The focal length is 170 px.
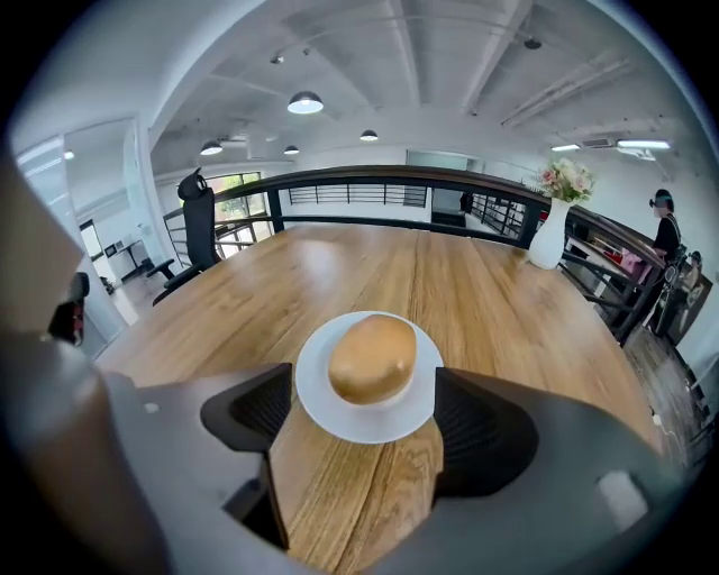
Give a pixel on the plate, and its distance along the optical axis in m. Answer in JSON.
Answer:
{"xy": [371, 428], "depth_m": 0.118}

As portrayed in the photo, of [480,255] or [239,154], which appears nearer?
[480,255]

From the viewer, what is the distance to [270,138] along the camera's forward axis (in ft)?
13.003

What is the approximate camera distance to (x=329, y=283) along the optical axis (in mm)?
313

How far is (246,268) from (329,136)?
642.7cm

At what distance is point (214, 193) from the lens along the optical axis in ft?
2.453

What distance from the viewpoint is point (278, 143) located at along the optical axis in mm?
4370

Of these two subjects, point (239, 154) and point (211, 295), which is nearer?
point (211, 295)

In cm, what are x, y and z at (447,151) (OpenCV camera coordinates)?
(277.4, -426.4, 427.6)

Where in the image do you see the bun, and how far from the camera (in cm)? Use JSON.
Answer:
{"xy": [371, 358], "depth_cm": 12.4}

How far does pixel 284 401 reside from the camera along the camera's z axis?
7.0cm

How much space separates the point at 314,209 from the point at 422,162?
4325 mm

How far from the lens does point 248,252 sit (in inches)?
18.26

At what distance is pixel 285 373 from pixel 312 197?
720.3 centimetres

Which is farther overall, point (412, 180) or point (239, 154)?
point (239, 154)

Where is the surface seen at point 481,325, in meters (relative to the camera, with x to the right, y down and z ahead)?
(0.177, 0.061, 0.217)

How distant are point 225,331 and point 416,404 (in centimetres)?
26.8

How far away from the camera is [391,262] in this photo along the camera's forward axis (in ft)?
1.254

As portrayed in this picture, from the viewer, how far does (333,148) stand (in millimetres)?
4834
